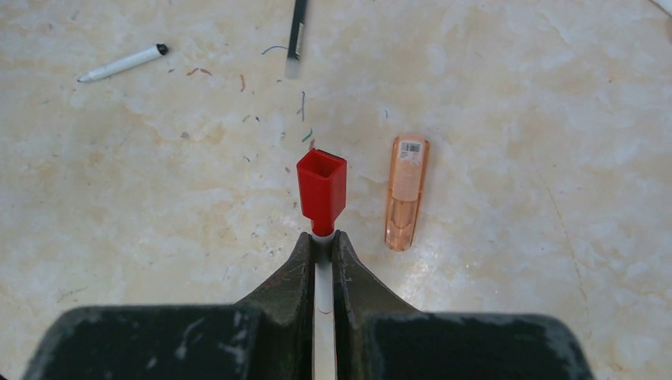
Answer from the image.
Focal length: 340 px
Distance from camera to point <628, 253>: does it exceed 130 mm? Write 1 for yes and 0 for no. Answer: 1
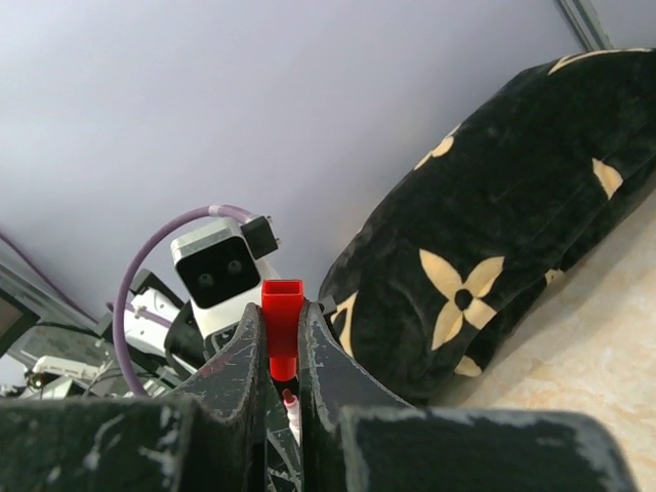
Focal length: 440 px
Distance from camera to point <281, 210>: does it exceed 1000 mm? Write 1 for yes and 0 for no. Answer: 0
